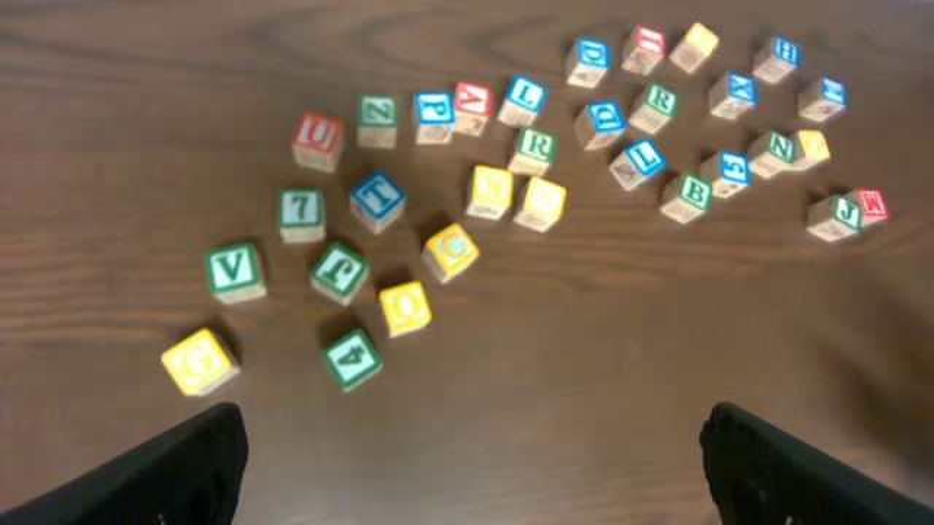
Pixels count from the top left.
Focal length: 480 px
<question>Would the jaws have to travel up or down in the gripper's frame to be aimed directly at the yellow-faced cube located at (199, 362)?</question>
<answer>down</answer>
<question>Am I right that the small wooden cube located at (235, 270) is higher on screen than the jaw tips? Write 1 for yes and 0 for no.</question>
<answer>1</answer>
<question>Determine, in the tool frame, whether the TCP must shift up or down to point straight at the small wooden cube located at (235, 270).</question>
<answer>down</answer>
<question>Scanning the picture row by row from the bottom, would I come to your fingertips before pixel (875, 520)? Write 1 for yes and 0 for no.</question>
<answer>0</answer>
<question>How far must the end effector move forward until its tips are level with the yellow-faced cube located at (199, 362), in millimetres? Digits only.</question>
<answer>164</answer>
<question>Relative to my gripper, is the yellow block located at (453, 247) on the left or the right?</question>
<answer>left</answer>
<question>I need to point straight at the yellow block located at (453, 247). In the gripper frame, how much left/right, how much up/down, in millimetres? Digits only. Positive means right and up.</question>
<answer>[-13, -72]</answer>
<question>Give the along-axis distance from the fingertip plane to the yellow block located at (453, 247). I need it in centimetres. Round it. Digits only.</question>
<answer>25</answer>
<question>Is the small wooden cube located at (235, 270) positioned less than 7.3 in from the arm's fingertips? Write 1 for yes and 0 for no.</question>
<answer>0</answer>
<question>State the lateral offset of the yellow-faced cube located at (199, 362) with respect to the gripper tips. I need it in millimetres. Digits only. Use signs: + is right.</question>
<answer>-168</answer>
